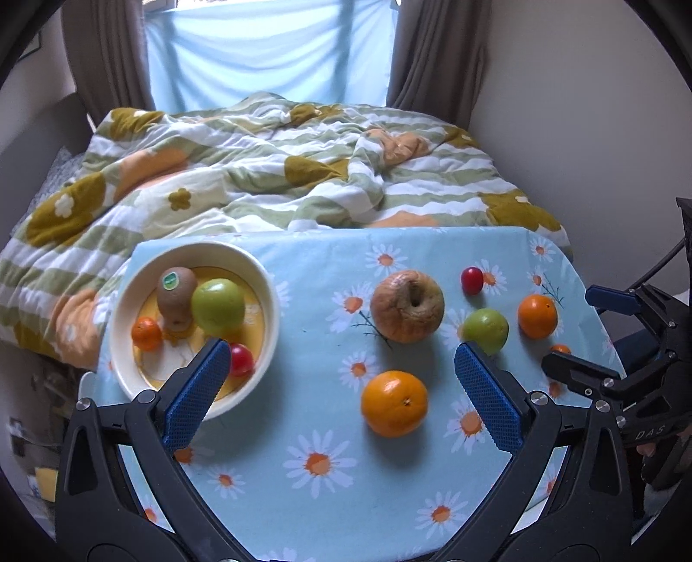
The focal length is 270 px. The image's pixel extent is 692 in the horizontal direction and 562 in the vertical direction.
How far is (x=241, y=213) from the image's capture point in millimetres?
593

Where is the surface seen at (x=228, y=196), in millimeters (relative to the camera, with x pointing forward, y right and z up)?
(633, -303, 176)

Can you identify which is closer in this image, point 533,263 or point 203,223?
point 533,263

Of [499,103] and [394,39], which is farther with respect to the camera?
[394,39]

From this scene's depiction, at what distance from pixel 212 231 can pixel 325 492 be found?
51.5 centimetres

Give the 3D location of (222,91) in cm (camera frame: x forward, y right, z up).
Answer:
(109.6, -65.3, 92.9)

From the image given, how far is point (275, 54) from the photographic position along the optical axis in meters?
1.012

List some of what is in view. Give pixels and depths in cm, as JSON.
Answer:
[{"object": "white bowl", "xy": [267, 282], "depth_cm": 25.5}, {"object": "flowered quilt", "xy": [259, 173], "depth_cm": 66.1}, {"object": "kiwi", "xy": [175, 294], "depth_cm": 22.9}, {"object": "wrinkled brown apple", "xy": [407, 306], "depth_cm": 22.8}, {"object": "green apple", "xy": [485, 331], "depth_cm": 23.3}, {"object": "red cherry tomato", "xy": [241, 359], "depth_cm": 21.0}]

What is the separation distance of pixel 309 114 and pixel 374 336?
98.6 centimetres

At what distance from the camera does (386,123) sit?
990 mm

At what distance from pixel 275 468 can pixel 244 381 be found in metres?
0.087

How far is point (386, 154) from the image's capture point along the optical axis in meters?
0.776

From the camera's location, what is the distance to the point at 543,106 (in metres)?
0.660

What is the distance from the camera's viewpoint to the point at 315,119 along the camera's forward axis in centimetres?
94.3

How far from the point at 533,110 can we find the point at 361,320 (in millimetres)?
1081

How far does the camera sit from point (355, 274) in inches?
12.35

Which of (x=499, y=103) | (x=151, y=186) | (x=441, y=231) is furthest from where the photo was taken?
(x=499, y=103)

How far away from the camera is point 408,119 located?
1.050 metres
